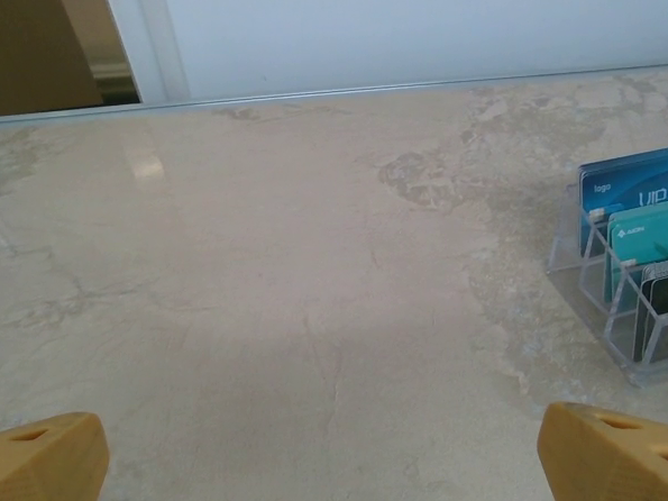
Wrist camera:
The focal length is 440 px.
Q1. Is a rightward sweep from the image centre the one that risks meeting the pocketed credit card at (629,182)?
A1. yes

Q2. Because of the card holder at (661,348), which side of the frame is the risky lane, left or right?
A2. right

